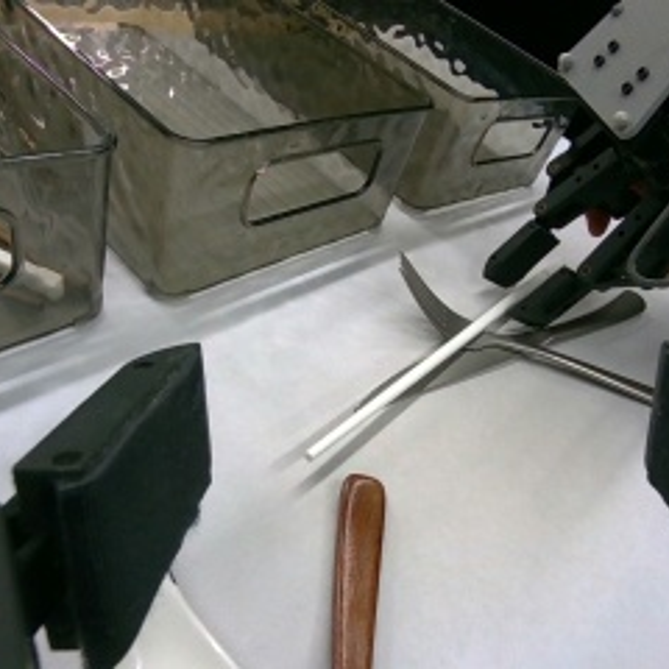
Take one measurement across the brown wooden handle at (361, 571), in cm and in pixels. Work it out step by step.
Real size ~ 1.4 cm
Endpoints: (334, 570), (379, 573)
Size in the image = sqrt((379 - 334)**2 + (573 - 570)**2) = 45 px
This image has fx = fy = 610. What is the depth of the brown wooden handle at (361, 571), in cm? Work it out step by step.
Distance from the camera = focal length * real size / size in the image = 610 * 1.4 / 45 = 19.0 cm
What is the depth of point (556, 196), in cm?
31.4
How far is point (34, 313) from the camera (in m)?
0.209
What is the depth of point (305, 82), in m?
0.358
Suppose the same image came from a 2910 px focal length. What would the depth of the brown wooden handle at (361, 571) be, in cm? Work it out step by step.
Distance from the camera = focal length * real size / size in the image = 2910 * 1.4 / 45 = 90.5 cm
